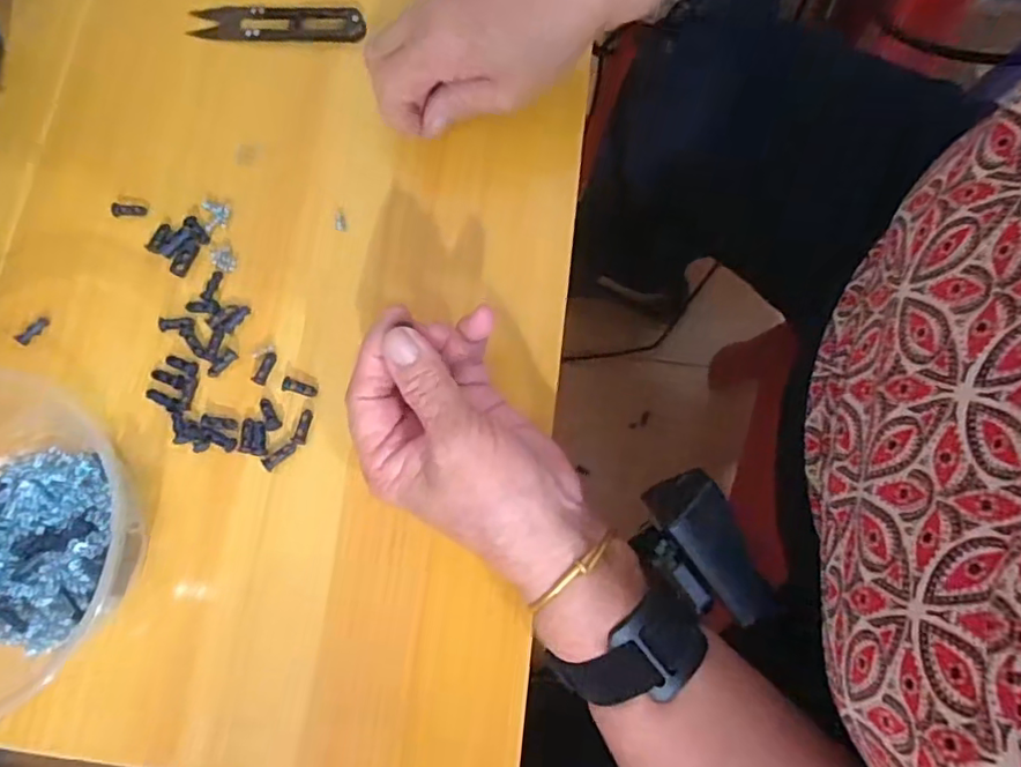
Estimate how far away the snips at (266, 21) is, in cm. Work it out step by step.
Edge pixels: (189, 30), (366, 32)
Physical size ≈ 10.1 cm
Size in the image = √((366 - 189)² + (32 - 30)²) = 177 px
Focal length ≈ 660 px
Depth = focal length · physical size / size in the image = 660 · 10.1 / 177 = 37.7 cm
